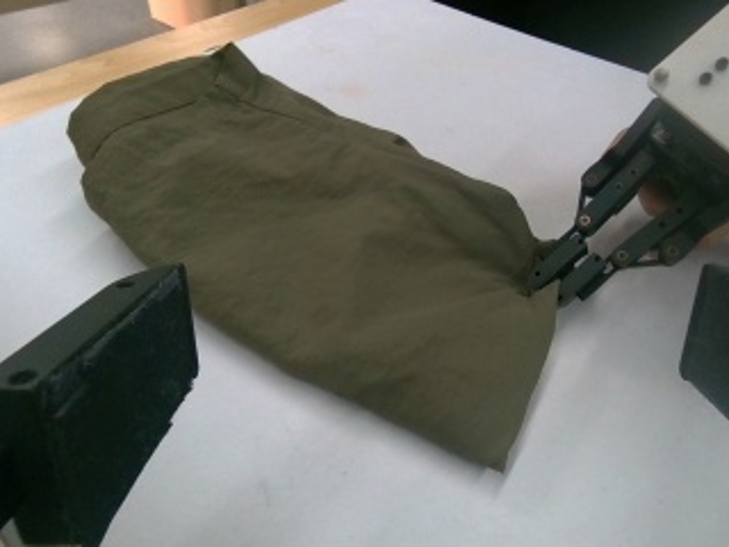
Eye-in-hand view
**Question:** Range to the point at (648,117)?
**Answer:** approx. 23.7 cm

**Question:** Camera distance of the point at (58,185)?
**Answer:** approx. 31.7 cm

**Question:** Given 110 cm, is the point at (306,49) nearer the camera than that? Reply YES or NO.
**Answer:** YES

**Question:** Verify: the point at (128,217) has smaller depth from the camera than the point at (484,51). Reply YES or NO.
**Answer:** YES

